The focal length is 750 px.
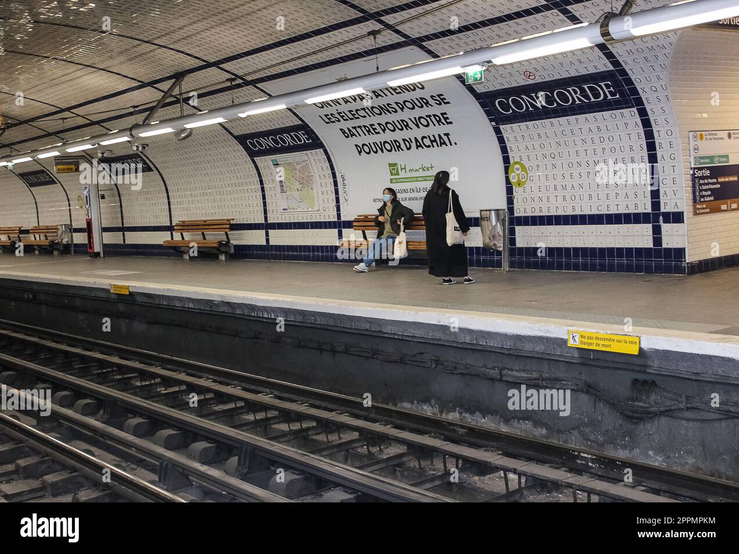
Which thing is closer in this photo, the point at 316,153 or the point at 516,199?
the point at 516,199

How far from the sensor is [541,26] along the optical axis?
8.60 metres

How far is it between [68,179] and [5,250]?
7186 mm

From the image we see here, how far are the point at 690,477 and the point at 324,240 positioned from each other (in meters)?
10.2

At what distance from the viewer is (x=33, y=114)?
58.5 ft

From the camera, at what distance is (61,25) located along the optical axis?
10.5 metres

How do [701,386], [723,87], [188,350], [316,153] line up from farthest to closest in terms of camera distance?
[316,153]
[188,350]
[723,87]
[701,386]

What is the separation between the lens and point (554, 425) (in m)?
6.54

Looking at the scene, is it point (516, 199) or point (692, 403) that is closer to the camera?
point (692, 403)

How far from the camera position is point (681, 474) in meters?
5.23

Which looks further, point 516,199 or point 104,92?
point 104,92

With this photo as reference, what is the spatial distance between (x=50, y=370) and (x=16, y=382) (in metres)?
0.53

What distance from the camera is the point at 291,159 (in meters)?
14.7

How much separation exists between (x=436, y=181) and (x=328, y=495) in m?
5.62

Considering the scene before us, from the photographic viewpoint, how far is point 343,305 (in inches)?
329

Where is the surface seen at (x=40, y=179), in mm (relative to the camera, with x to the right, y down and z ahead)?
(-10786, -3200, 24479)

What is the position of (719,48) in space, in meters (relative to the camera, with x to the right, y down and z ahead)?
(4.03, -2.63, 8.63)

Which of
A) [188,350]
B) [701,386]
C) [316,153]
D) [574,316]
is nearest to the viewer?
[701,386]

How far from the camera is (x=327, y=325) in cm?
859

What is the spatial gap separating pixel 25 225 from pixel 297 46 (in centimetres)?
2027

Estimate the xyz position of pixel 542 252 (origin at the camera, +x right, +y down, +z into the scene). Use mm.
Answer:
(2483, -354, 10755)

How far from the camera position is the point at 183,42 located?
11.2 meters
